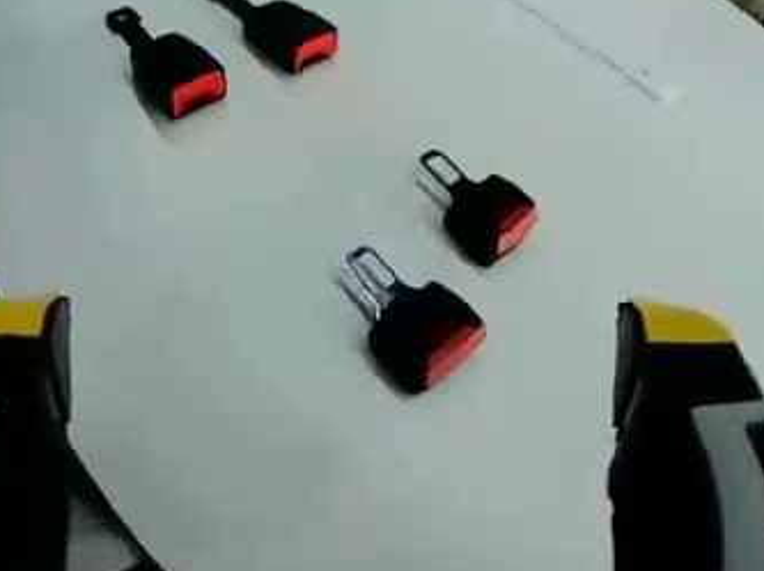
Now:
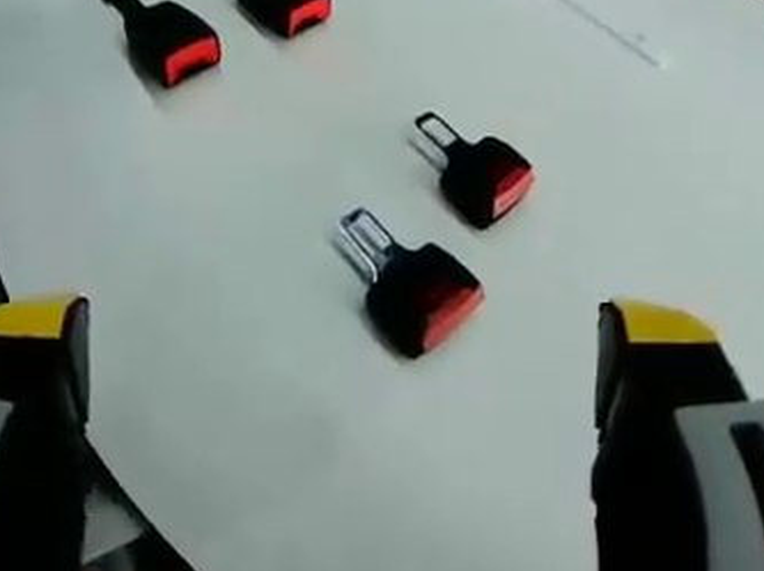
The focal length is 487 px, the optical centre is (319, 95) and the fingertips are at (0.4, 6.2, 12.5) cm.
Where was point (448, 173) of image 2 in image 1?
[452, 211]
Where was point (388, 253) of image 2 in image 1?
[392, 291]
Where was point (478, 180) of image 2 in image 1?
[482, 218]
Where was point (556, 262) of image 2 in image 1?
[561, 295]
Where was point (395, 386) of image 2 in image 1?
[397, 421]
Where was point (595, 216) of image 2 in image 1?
[598, 252]
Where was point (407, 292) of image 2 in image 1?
[409, 331]
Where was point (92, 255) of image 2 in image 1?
[95, 281]
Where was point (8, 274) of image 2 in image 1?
[2, 290]
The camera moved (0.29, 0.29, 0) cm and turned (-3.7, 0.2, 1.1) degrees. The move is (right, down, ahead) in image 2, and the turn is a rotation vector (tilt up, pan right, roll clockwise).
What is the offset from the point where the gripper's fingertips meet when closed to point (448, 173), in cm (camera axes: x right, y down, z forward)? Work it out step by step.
In image 1: (452, 211)
Lens distortion: small
Corrected for the turn = (452, 211) rotated by (3.7, -0.2, -1.1) degrees = (450, 176)
Shift in y = 176 − 173 = 3 px, too small to triangulate
Estimated depth ≈ 28.7 cm
Right of the camera ≈ 7.8 cm
Down from the camera ≈ 4.7 cm
From the fingertips = (right, down, depth) − fingertips = (7.8, 4.7, 28.7) − (0.4, 6.2, 12.5) = (7.4, -1.5, 16.2) cm
Would the fingertips close on that exact spot? no
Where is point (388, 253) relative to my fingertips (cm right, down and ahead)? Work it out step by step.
In image 1: (392, 291)
Lens distortion: small
Corrected for the turn = (392, 291) rotated by (3.7, -0.2, -1.1) degrees = (392, 254)
Shift in x = 392 − 388 = 4 px, too small to triangulate
Estimated depth ≈ 25.2 cm
Right of the camera ≈ 3.7 cm
Down from the camera ≈ 8.5 cm
From the fingertips = (right, down, depth) − fingertips = (3.7, 8.5, 25.2) − (0.4, 6.2, 12.5) = (3.3, 2.3, 12.7) cm
Would the fingertips close on that exact spot? no
